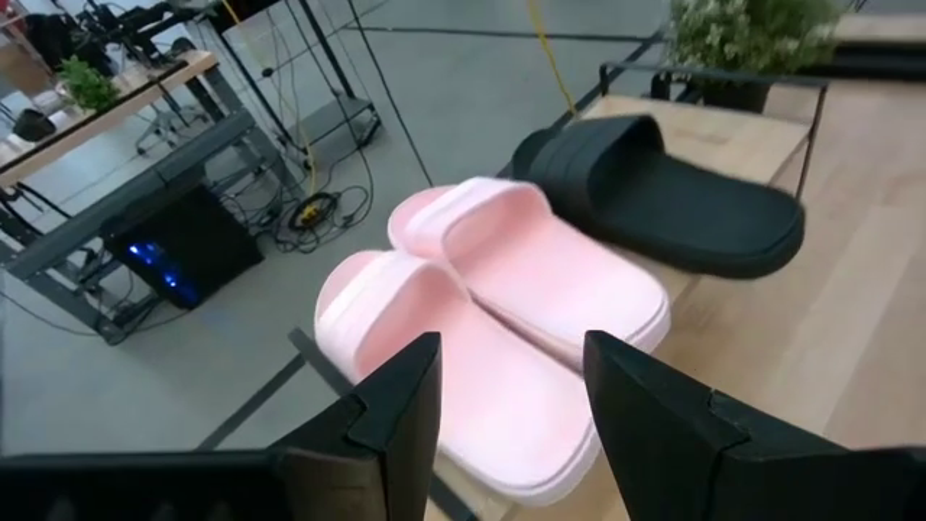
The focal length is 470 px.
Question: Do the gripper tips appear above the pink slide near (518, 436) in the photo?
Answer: yes

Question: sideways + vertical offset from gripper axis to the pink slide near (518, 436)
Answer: right: 1.7 cm; down: 11.2 cm

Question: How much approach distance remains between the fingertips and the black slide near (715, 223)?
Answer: 19.8 cm

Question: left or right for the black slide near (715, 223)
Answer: right

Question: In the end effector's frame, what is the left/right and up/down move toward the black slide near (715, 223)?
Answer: right: 15.1 cm; down: 2.3 cm

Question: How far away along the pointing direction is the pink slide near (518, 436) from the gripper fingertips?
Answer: 10.3 cm

